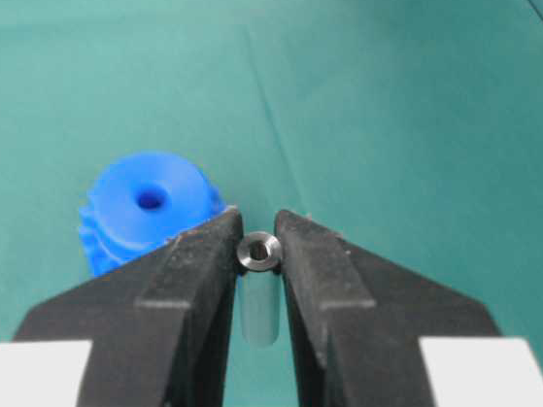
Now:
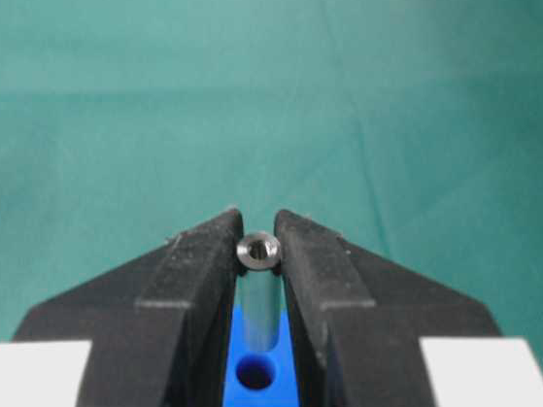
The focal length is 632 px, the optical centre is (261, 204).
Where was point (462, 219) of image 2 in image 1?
[339, 102]
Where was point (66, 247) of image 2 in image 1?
out of view
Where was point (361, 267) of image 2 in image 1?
on the gripper
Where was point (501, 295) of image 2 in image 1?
[372, 156]
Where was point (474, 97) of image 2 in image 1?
[350, 11]
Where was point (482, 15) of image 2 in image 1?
out of view
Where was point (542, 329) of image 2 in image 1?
[406, 178]
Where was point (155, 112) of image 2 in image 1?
[71, 39]
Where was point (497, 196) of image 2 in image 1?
[369, 83]
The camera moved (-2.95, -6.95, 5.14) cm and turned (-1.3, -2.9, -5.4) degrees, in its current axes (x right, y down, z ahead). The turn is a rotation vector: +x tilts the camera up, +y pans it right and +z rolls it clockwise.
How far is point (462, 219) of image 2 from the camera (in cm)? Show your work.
Match in image 1: (339, 102)
Lens distortion: small
Corrected for the turn = (339, 102) rotated by (1.3, 2.9, 5.4) degrees = (382, 96)
Shift in y = 96 - 219 = -123 px
Pixels from centre = 96 - 204 = -108 px
Depth = (focal length * move down - pixels from centre * move ahead) / shift = (632 * (-6.95) - (-108) * 5.14) / (-123) = (-4392.4 - (-555.12)) / (-123) = -3837.28 / (-123) = 31.2 cm
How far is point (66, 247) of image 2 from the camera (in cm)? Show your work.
Match in image 1: out of view, so can't triangulate
Estimated depth ≈ 28.4 cm
